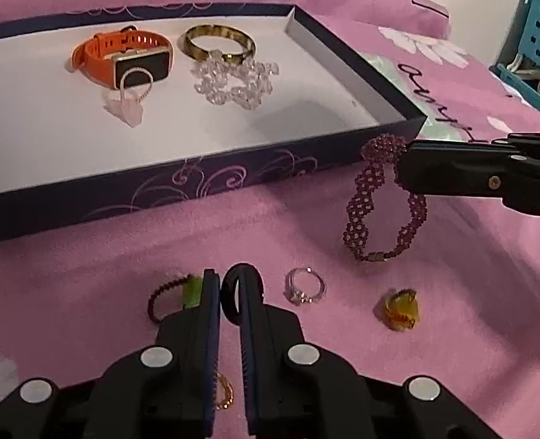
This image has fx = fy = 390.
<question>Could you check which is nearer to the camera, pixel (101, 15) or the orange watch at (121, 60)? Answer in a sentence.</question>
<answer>It's the orange watch at (121, 60).</answer>
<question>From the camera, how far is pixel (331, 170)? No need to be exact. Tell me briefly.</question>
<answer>239 millimetres, roughly.</answer>
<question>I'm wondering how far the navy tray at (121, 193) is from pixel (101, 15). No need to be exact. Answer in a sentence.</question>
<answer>They're about 185 millimetres apart.</answer>
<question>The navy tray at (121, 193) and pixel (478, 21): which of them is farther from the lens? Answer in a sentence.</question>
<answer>Pixel (478, 21) lies farther out.</answer>
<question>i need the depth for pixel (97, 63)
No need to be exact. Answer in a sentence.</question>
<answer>I'd estimate 225 millimetres.</answer>
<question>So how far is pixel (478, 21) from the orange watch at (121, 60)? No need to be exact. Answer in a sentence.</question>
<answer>My estimate is 732 millimetres.</answer>
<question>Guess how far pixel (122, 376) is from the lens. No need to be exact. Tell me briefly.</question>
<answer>72 millimetres from the camera.</answer>
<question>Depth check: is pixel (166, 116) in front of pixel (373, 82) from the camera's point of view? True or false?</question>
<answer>true</answer>
